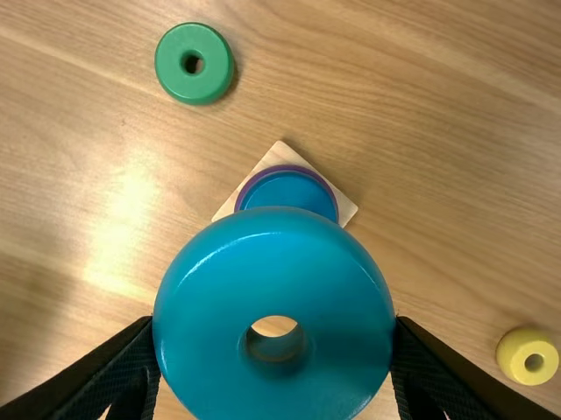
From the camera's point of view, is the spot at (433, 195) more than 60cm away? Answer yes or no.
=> No.
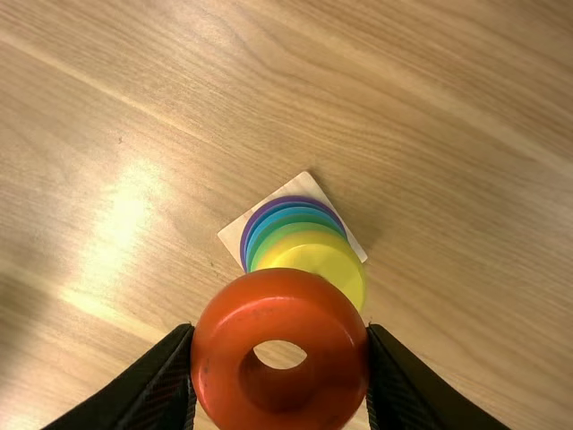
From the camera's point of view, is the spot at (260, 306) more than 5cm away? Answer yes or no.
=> Yes.
